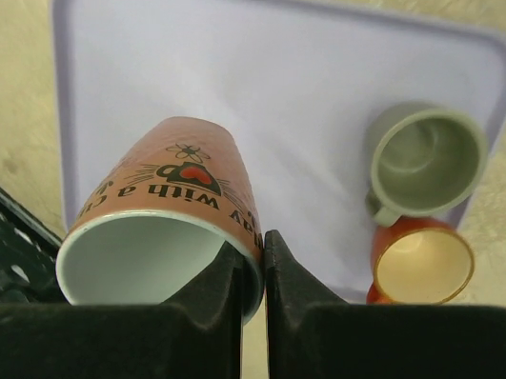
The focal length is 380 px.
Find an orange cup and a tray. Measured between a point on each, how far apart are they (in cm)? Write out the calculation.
Orange cup: at (421, 262), depth: about 26.6 cm
Tray: at (294, 71), depth: about 25.4 cm
Offset across the image: about 16.1 cm
Depth offset = 26.6 - 25.4 = 1.2 cm
Straight-line distance = sqrt(offset across the image^2 + depth offset^2) = sqrt(16.1^2 + 1.2^2) = 16.1 cm
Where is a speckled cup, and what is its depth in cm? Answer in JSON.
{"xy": [176, 200], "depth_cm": 11.1}
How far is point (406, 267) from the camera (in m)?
0.267
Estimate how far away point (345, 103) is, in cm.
26.1
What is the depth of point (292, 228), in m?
0.304
